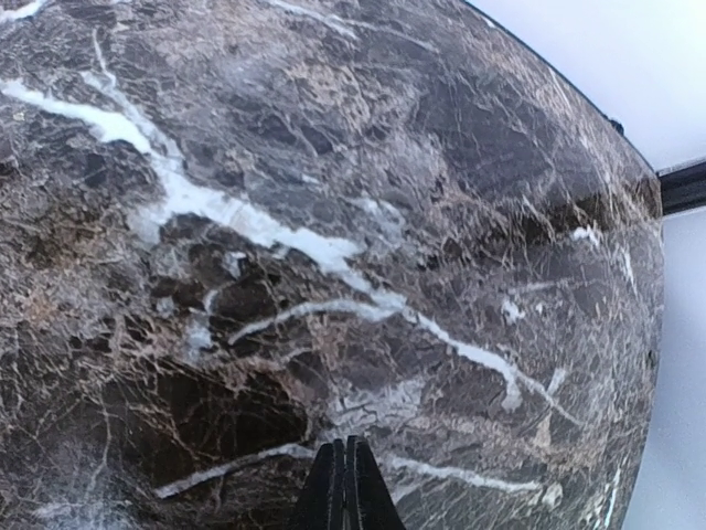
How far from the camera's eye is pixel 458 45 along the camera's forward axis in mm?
142

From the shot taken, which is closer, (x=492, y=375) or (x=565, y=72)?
(x=492, y=375)

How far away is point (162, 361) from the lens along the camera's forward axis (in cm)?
8.6

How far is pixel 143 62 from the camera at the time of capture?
0.303ft

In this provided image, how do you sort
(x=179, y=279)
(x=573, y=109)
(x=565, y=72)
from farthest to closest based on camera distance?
(x=565, y=72), (x=573, y=109), (x=179, y=279)

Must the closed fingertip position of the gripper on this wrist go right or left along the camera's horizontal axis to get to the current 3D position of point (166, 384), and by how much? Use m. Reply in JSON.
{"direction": "left", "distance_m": 0.045}

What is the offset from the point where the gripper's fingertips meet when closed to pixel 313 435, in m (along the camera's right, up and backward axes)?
(-0.008, 0.005, -0.004)

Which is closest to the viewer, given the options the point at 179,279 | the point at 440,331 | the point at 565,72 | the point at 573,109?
the point at 179,279

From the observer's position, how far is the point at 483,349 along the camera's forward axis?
123 millimetres

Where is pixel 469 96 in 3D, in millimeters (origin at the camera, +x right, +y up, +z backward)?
(52, 69, -138)

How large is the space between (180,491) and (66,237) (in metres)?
0.07

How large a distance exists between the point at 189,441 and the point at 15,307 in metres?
0.06

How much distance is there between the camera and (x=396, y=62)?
0.13 meters

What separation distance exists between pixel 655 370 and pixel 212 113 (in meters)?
0.27

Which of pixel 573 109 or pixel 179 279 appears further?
pixel 573 109

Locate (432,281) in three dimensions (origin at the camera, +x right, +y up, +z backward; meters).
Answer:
(0.029, -0.005, -0.119)

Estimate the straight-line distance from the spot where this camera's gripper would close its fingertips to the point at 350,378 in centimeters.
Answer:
2.3

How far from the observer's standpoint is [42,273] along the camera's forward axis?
7.6 centimetres

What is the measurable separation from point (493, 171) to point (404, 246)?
0.05 m

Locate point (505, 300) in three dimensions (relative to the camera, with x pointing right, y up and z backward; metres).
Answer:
(0.060, -0.013, -0.130)

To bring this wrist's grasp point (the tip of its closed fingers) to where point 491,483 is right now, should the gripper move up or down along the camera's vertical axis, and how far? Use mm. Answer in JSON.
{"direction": "down", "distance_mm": 29}

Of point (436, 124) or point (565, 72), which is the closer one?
point (436, 124)

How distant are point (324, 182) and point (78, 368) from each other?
0.09 meters

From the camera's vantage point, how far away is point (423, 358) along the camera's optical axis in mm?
113

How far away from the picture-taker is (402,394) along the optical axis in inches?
4.30

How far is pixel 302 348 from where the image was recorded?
0.10 m

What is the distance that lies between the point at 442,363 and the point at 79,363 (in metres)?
0.11
